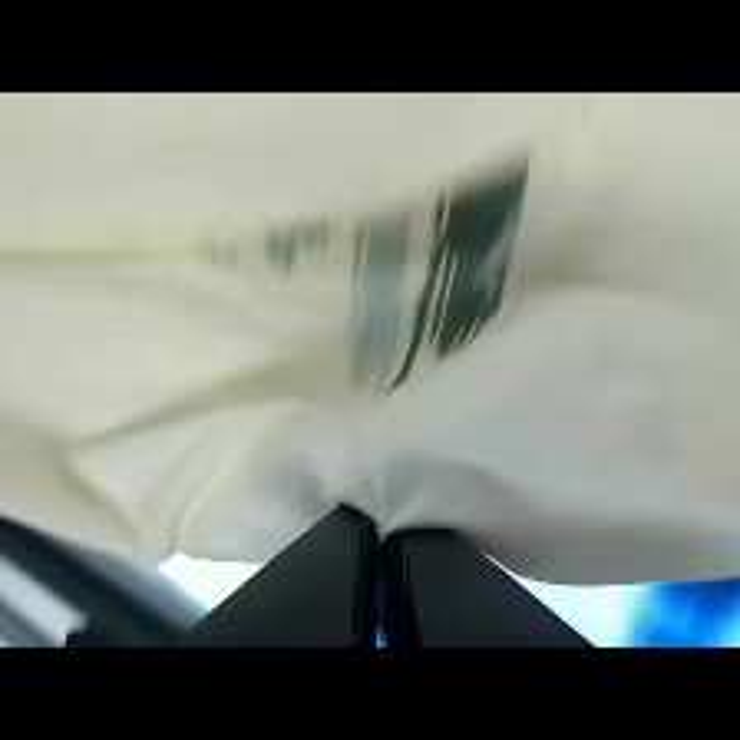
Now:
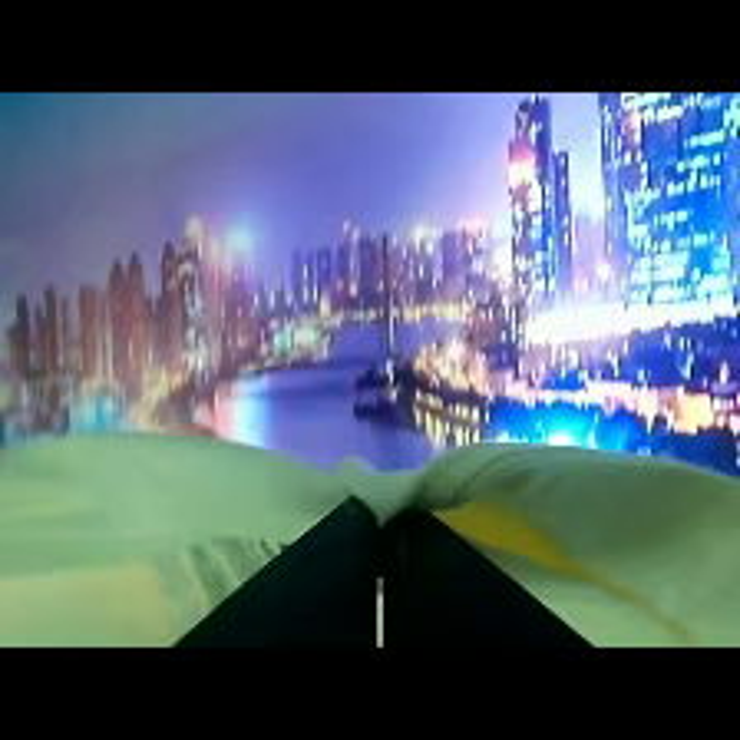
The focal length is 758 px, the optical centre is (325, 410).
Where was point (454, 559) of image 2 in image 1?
on the gripper
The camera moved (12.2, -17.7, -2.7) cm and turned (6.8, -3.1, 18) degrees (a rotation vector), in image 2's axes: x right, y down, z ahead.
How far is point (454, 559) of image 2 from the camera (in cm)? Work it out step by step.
Same point in image 1: it moves with the camera, so can't triangulate
Depth ≈ 13.2 cm
